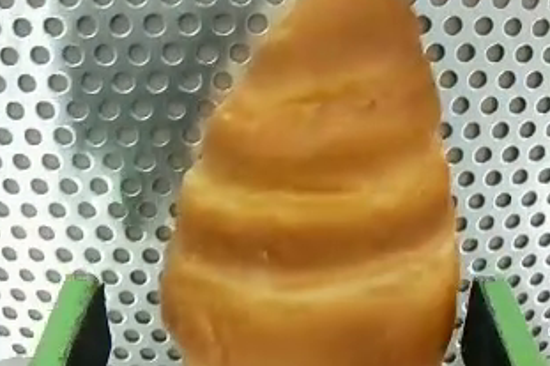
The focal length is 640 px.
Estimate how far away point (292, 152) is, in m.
0.125
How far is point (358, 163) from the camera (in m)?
0.123
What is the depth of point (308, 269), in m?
0.122
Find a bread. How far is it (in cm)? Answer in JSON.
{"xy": [310, 266], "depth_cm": 12.2}
